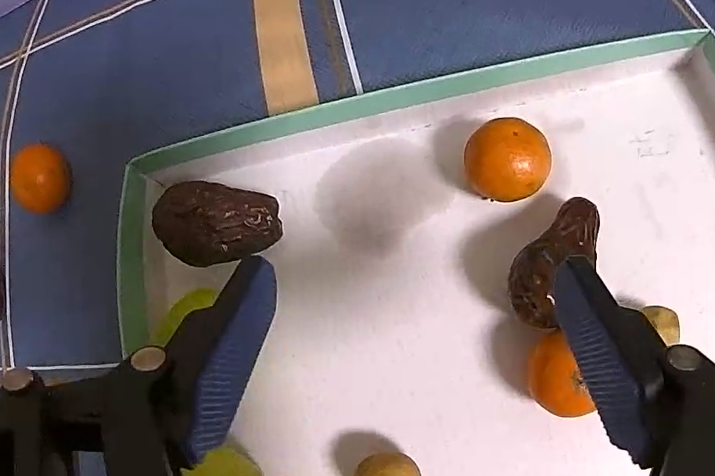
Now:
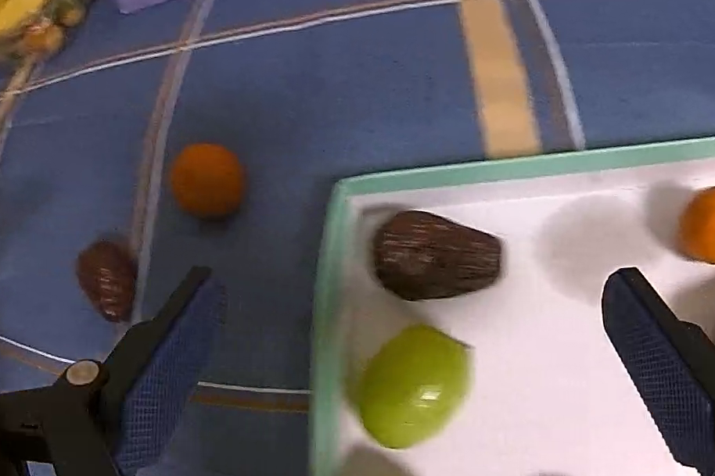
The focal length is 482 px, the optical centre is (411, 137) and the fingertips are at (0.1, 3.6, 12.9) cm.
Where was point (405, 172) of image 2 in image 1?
[180, 144]
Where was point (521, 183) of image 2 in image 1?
[298, 137]
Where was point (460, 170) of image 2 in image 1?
[234, 132]
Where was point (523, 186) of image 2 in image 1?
[301, 140]
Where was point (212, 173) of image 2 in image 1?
[37, 172]
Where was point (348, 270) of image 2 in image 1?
[145, 245]
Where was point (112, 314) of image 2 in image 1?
out of view
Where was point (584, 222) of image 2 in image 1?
[367, 169]
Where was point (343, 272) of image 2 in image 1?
[140, 247]
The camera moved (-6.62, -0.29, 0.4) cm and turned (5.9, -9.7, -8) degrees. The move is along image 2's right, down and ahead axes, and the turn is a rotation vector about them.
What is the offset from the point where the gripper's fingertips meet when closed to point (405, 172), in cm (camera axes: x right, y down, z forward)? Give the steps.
In image 1: (180, 144)
Lens distortion: too large to triangulate
Depth ≈ 20.4 cm
Right of the camera = (x - centre x) × depth / focal length = (405 - 411) × 20.4 / 482 = -0.3 cm
Down from the camera = (y - centre y) × depth / focal length = (172 - 137) × 20.4 / 482 = 1.5 cm
Offset = (right, down, depth) - fingertips = (-0.3, 1.5, 20.4) - (0.1, 3.6, 12.9) = (-0.4, -2.1, 7.5) cm
Would closing now pinch that exact spot? no
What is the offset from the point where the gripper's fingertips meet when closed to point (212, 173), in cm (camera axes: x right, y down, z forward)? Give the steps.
In image 1: (37, 172)
Lens distortion: too large to triangulate
Depth ≈ 22.2 cm
Right of the camera ≈ -9.8 cm
Down from the camera ≈ 1.8 cm
Offset = (right, down, depth) - fingertips = (-9.8, 1.8, 22.2) - (0.1, 3.6, 12.9) = (-9.9, -1.8, 9.3) cm
Would closing now pinch that exact spot? no
